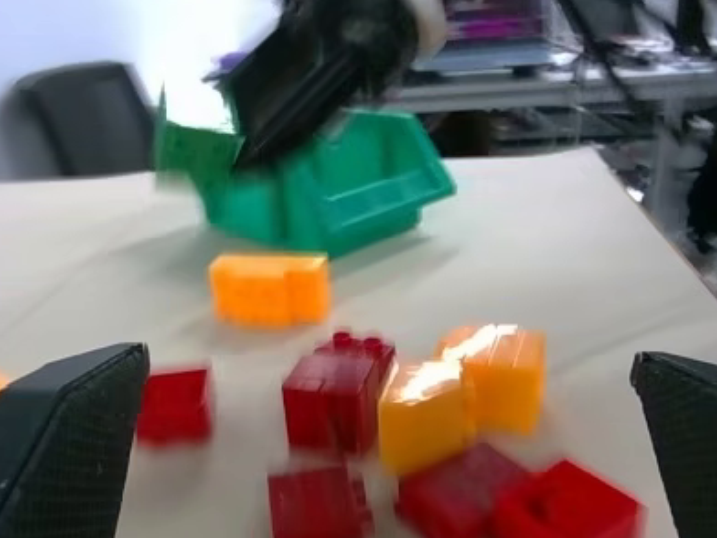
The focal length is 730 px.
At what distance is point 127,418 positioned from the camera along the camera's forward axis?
92 millimetres

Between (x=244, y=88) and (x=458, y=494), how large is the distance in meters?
0.191

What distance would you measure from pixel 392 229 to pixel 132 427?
0.444 m

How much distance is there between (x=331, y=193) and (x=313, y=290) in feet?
0.571

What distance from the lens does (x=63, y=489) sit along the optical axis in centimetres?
7.0

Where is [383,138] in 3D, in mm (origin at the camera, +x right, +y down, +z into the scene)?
(18, -97, 552)

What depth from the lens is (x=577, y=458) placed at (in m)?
0.273

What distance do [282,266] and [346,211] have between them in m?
0.102

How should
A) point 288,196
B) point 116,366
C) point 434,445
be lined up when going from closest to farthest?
point 116,366 < point 434,445 < point 288,196

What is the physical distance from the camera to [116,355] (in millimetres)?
91

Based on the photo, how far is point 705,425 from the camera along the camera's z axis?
0.279 feet

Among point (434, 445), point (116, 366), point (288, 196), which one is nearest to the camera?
point (116, 366)

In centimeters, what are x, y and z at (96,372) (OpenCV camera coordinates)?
(-3.1, 1.2, 8.4)

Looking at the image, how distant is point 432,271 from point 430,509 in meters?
0.256

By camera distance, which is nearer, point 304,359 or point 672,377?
point 672,377

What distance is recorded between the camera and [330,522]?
0.762ft

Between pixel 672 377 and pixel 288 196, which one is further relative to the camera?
pixel 288 196

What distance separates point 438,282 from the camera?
45.9cm

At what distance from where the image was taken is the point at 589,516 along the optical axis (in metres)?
0.218

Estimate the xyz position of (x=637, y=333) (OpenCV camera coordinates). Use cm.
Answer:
(14.1, 3.3, 36.7)

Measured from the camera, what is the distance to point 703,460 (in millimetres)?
84

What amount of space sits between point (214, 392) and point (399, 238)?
0.242 metres

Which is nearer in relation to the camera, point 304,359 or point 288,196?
point 304,359
